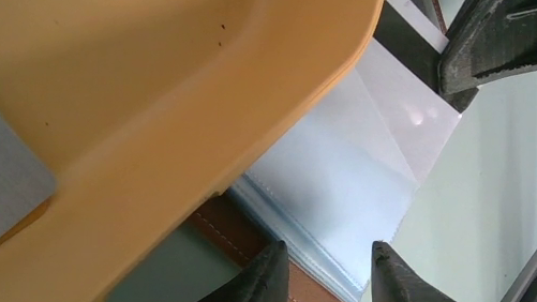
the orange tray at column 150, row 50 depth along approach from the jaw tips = 0.016 m
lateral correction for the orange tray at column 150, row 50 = left
